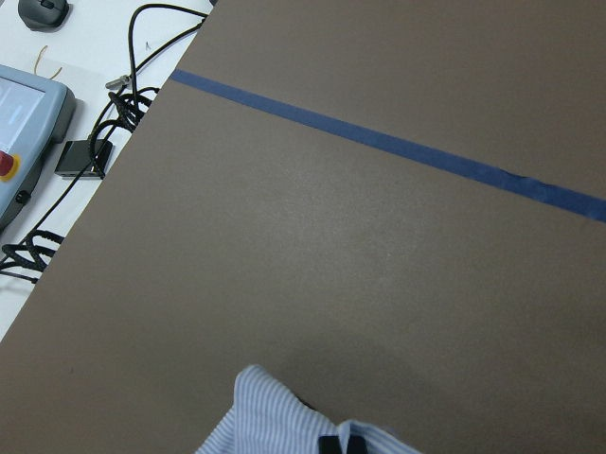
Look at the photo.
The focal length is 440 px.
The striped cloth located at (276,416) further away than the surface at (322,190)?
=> No
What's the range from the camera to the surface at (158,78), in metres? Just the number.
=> 0.534
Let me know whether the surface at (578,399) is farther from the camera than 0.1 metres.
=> Yes
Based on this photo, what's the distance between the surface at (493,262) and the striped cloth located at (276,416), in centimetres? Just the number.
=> 12.0
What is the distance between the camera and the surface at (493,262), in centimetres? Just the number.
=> 20.3
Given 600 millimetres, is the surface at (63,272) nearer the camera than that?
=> Yes
